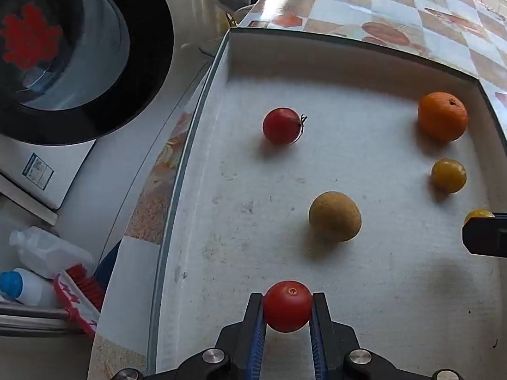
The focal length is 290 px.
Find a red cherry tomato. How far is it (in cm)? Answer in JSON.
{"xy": [286, 303], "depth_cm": 10.7}
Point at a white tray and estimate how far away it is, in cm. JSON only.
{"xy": [430, 305], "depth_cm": 14.5}
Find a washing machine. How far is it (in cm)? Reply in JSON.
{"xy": [89, 24], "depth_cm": 46.7}
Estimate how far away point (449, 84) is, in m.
0.189
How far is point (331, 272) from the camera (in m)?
0.147
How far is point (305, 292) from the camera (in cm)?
11.2
